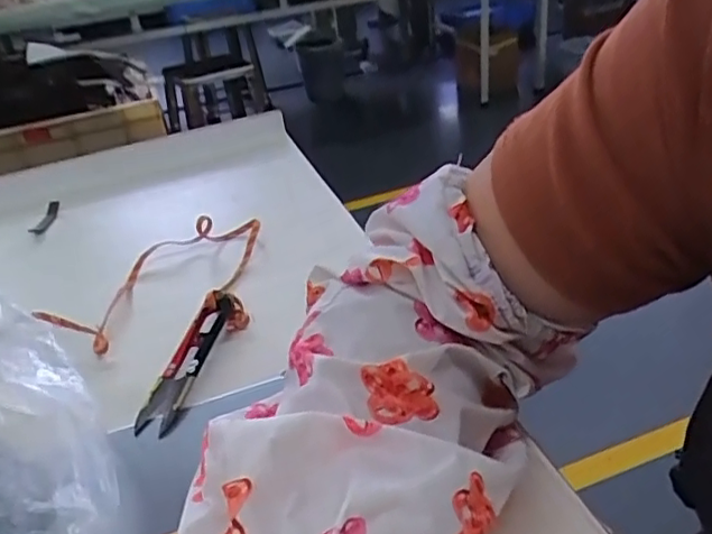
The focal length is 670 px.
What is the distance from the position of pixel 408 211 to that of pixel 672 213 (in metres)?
0.110

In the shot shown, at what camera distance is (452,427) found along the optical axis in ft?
0.839

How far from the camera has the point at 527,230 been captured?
254 millimetres

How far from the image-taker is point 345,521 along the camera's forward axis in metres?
0.196

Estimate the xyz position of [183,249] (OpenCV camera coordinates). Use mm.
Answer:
(-127, -13, 490)

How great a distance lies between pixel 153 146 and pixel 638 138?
1.643 ft

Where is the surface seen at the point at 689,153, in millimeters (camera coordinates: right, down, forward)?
(105, -36, 210)

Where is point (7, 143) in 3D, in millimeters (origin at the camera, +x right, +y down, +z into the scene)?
(-1011, -359, 1936)

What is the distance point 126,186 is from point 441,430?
1.599 feet

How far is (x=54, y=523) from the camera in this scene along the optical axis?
26.0cm

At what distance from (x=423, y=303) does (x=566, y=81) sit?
10.6cm

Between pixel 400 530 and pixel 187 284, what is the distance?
33.9cm

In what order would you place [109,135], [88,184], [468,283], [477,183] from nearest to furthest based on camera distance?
[468,283]
[477,183]
[88,184]
[109,135]

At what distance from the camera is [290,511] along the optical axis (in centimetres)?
20.2

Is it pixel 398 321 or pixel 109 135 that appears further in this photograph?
pixel 109 135

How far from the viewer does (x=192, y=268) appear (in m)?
0.498

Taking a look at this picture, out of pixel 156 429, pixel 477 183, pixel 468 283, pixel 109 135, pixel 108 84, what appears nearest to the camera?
pixel 468 283

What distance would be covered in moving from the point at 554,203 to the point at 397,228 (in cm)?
7.7

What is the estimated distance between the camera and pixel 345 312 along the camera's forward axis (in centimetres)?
28.0

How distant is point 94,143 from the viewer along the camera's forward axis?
6.986 feet

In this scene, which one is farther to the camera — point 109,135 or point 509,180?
point 109,135

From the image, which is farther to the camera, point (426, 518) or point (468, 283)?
point (468, 283)

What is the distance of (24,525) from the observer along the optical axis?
255 mm
